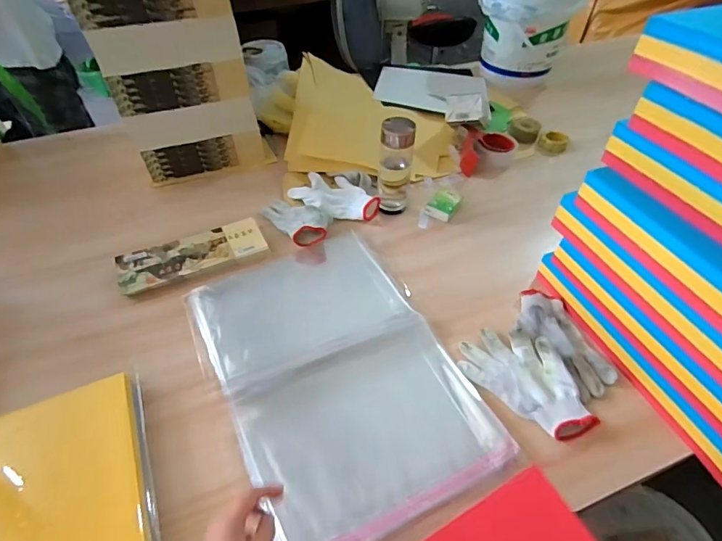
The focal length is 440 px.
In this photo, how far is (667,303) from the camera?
1.872 ft

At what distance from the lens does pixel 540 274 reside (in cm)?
78.6

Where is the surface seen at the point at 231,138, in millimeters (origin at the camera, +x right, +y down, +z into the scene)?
(-288, -294, 970)

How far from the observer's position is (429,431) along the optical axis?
0.597m

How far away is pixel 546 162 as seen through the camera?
1.050m

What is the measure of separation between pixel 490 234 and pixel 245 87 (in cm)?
58.9

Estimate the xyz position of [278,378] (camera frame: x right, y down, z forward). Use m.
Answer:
(-0.124, 0.162, 0.654)

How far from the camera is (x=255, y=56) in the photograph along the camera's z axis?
7.167 ft

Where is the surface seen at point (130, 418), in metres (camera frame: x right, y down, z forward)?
(-0.305, 0.197, 0.575)

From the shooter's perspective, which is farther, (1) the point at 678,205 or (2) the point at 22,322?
(2) the point at 22,322

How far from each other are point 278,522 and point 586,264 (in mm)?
564

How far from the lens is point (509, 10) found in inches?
46.14

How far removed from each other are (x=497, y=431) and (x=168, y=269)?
59.6 cm

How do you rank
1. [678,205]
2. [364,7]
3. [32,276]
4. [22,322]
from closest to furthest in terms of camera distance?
[678,205] → [22,322] → [32,276] → [364,7]

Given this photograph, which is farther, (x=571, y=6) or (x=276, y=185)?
(x=571, y=6)

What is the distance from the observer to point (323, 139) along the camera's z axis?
98.0 centimetres

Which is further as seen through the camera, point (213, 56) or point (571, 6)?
point (571, 6)

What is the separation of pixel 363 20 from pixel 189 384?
1.206 m

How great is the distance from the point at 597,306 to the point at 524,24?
2.854 ft

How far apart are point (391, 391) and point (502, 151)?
2.162 ft

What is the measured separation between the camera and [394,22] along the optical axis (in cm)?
136.1

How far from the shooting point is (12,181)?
0.952 meters

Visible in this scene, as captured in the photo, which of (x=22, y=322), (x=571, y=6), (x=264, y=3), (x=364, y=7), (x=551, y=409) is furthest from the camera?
(x=264, y=3)
